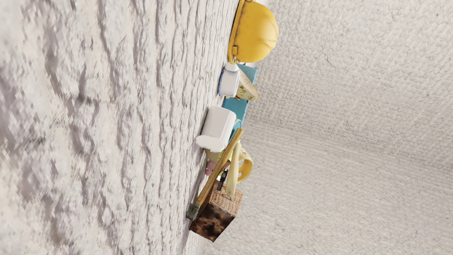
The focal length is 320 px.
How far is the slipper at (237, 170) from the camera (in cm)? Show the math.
Opposite edges: (239, 142), (228, 195)
Physical span parallel to the image plane ≈ 18.6 cm
Span in the image = √((239 − 228)² + (195 − 142)²) = 54 px
Depth = focal length × physical span / span in the image = 320 × 18.6 / 54 = 110.2 cm
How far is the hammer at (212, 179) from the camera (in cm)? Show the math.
Opposite edges: (240, 128), (188, 218)
Physical span parallel to the image plane ≈ 33.4 cm
Span in the image = √((240 − 188)² + (218 − 128)²) = 104 px
Depth = focal length × physical span / span in the image = 320 × 33.4 / 104 = 102.8 cm
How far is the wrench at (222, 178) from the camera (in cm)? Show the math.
Opposite edges: (226, 169), (217, 190)
Physical span parallel to the image plane ≈ 7.9 cm
Span in the image = √((226 − 217)² + (190 − 169)²) = 23 px
Depth = focal length × physical span / span in the image = 320 × 7.9 / 23 = 109.9 cm
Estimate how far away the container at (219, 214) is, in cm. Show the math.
Opposite edges: (236, 189), (208, 239)
Physical span parallel to the image plane ≈ 20.2 cm
Span in the image = √((236 − 208)² + (239 − 189)²) = 57 px
Depth = focal length × physical span / span in the image = 320 × 20.2 / 57 = 113.4 cm
